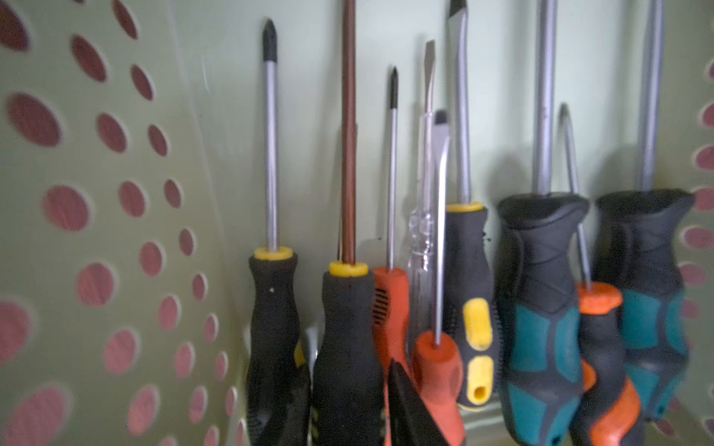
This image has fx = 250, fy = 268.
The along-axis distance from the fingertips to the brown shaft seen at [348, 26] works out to 46mm.
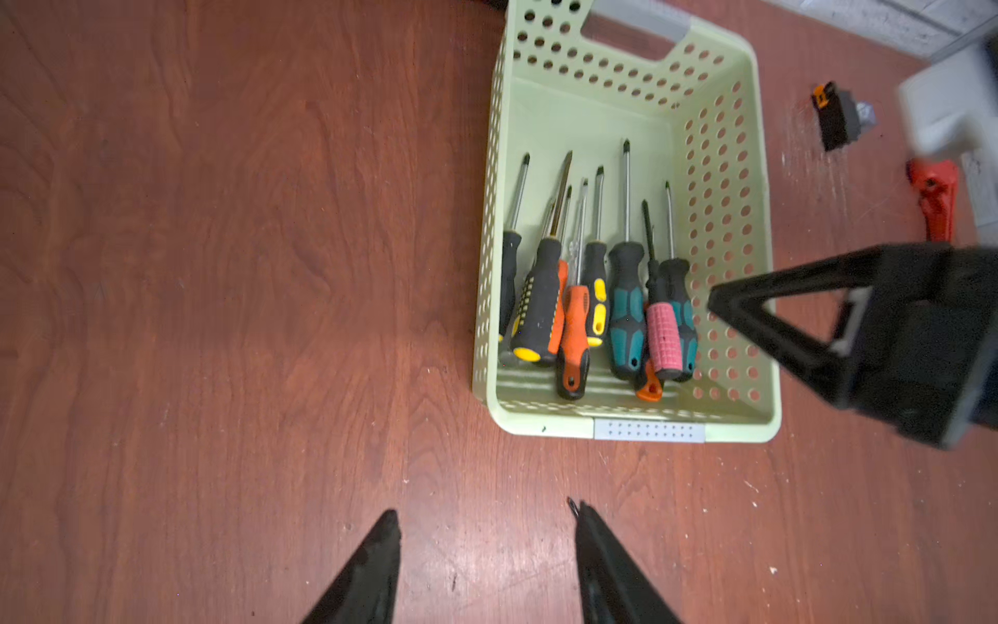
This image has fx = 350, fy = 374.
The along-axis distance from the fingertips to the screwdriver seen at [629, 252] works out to 236mm.
